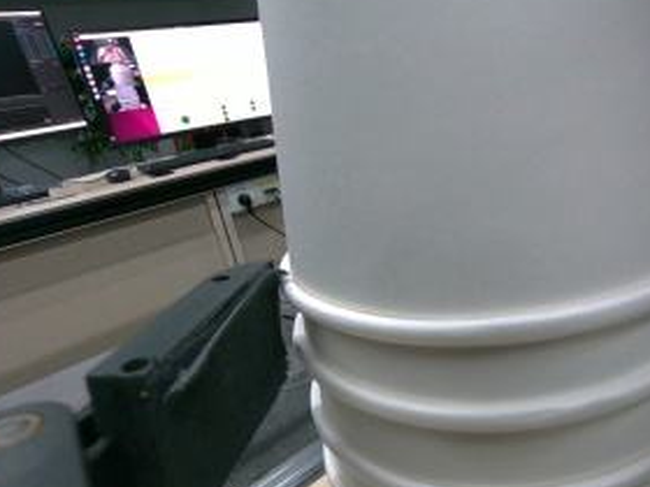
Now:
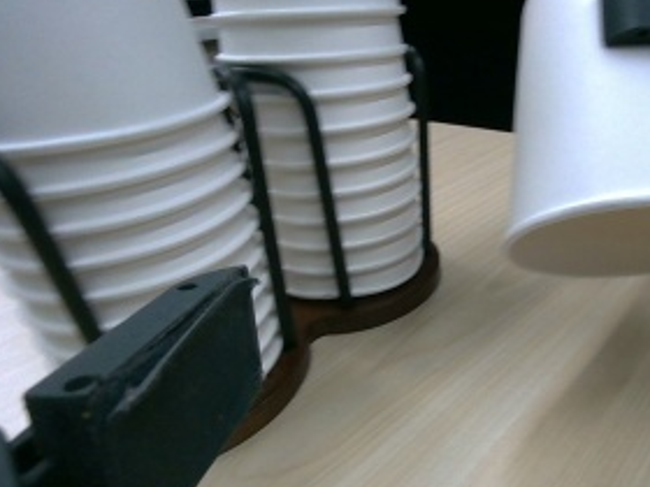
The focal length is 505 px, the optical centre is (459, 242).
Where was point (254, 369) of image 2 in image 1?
on the gripper
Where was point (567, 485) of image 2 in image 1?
out of view
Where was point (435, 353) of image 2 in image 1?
out of view
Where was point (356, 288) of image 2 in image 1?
out of view
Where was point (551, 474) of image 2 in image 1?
out of view
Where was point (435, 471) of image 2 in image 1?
out of view
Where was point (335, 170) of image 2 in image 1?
out of view
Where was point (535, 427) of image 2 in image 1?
out of view
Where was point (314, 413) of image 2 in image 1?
out of view
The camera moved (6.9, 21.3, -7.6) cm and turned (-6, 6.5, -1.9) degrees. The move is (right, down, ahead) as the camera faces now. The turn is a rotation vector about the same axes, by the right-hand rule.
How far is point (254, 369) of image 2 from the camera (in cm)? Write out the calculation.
Same point in image 1: it moves with the camera, so can't triangulate
Depth ≈ 8.7 cm
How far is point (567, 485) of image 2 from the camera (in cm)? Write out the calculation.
Same point in image 1: out of view, so can't triangulate
Depth ≈ 17.5 cm
